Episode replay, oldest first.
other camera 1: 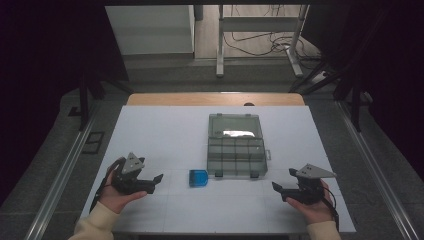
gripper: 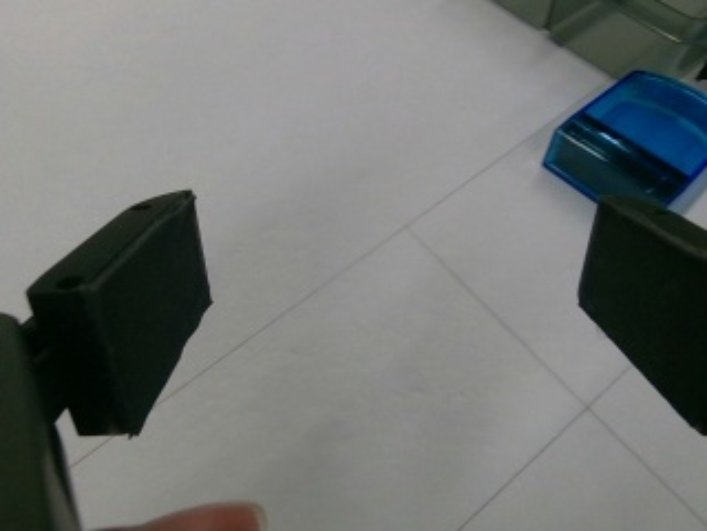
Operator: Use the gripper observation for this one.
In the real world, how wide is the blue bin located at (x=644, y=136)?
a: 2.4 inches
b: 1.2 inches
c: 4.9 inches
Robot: a
